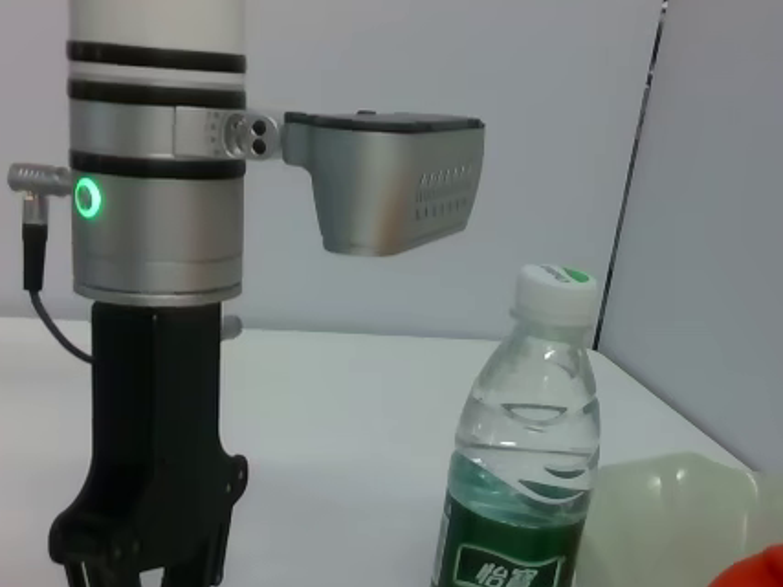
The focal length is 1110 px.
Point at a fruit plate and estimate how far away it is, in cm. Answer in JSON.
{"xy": [675, 518], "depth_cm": 58.7}
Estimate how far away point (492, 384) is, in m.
0.440
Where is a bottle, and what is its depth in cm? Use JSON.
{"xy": [529, 431], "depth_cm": 43.2}
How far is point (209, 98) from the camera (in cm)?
34.8
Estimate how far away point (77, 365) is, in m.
0.738
